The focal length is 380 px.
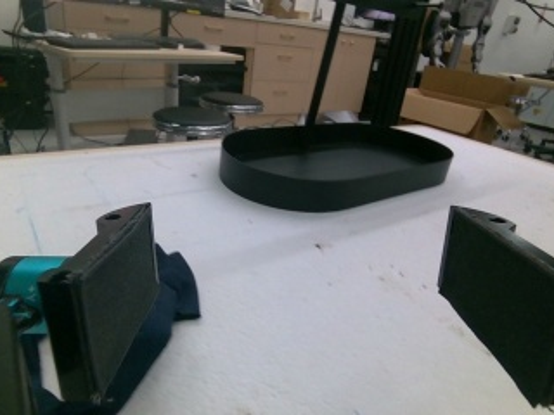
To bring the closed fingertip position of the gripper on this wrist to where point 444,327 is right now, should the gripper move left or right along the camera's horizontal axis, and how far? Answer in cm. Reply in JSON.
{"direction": "right", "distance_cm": 8.9}

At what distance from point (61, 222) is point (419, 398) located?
246 millimetres

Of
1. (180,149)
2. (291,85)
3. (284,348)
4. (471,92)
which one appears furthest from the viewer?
(291,85)

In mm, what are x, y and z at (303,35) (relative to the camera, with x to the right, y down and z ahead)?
(216, -1412, 3082)

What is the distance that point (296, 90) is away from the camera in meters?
3.283

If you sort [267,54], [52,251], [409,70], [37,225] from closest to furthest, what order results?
[52,251], [37,225], [409,70], [267,54]

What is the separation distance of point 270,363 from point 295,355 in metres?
0.014

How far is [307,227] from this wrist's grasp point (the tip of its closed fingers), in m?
0.189

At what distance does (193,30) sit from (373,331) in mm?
2664

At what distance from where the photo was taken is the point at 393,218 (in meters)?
0.336

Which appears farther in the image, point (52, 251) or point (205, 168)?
point (205, 168)

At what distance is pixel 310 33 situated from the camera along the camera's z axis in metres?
3.117

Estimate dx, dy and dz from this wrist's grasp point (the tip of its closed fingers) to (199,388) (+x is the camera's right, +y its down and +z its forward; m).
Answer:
(-0.038, 0.069, 0.044)

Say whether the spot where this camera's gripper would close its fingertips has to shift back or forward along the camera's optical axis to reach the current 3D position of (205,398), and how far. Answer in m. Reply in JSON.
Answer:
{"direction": "forward", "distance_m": 0.040}

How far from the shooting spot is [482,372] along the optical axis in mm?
188

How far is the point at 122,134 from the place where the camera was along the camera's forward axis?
8.077ft

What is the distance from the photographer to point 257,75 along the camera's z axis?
9.727ft

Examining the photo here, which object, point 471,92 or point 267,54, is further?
point 267,54

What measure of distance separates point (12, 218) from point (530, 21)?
5018 millimetres

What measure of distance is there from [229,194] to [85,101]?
66.10 inches

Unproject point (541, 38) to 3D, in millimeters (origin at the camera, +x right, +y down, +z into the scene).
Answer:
(2737, -1755, 3991)

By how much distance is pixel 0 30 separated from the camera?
239.5 centimetres

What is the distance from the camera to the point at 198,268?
0.233 metres

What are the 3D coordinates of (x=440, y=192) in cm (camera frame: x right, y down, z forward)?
(17.6, -1.6, 41.2)

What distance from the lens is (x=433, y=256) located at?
28.5 centimetres

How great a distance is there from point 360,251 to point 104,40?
1452 millimetres

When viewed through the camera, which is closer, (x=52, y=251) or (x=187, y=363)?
(x=187, y=363)
